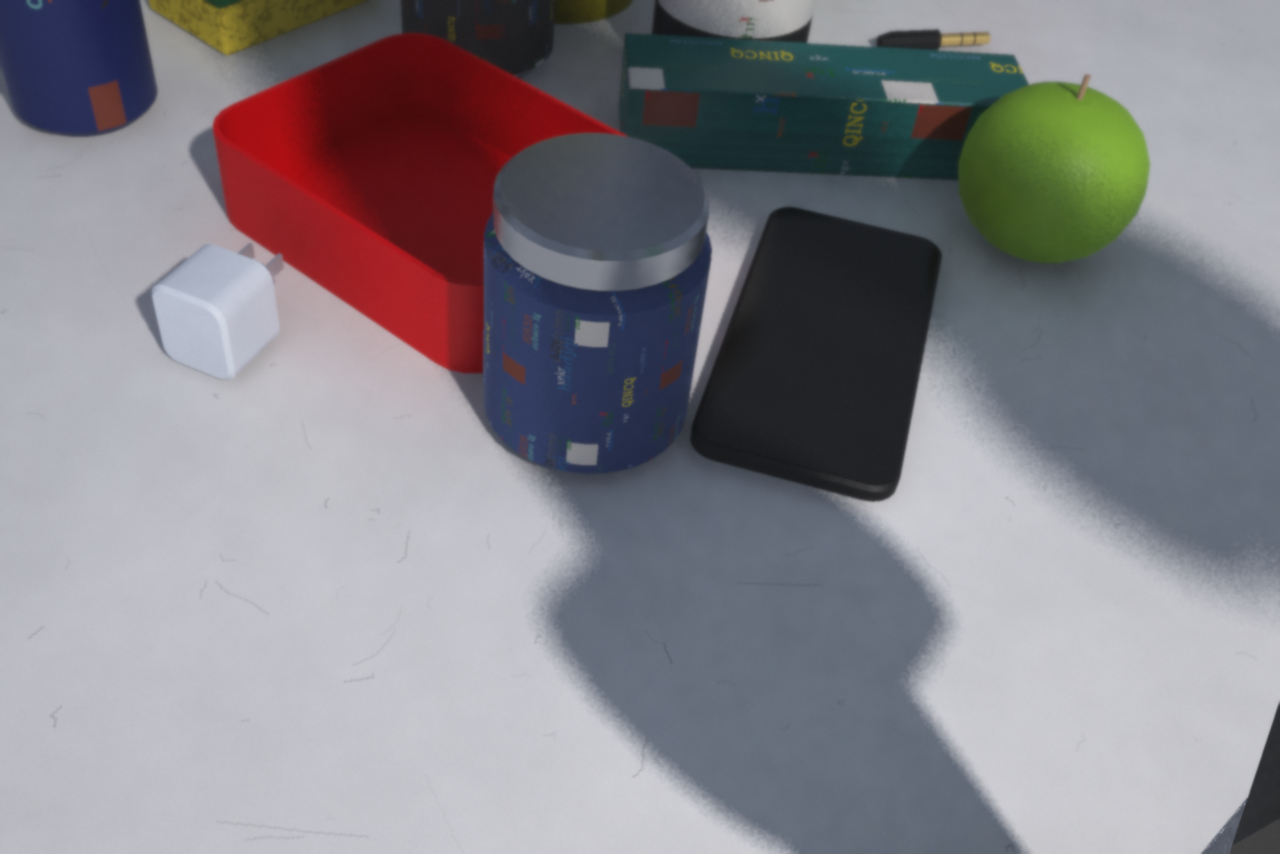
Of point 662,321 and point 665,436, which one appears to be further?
point 665,436

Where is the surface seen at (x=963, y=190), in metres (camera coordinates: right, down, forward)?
(0.136, -0.099, 0.540)

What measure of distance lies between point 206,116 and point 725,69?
0.233 meters

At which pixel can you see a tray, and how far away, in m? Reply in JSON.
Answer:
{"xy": [394, 173], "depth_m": 0.554}

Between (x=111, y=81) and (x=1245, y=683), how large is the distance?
49.0cm

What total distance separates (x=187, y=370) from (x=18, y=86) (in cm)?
17.4

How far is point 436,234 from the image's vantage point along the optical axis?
1.727 ft

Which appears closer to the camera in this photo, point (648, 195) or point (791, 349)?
point (648, 195)

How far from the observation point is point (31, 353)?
461mm

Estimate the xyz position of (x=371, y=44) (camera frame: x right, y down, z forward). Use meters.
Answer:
(-0.115, -0.164, 0.554)

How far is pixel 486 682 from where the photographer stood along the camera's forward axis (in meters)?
0.380

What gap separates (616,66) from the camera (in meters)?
0.641

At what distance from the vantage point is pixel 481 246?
52.3 centimetres

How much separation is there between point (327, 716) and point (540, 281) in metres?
0.141

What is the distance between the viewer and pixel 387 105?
22.79 inches

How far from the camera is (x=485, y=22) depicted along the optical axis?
1.941 ft

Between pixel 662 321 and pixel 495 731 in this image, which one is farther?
pixel 662 321

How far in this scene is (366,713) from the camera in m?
0.370

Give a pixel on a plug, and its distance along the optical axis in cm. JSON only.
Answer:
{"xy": [929, 39], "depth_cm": 67.2}
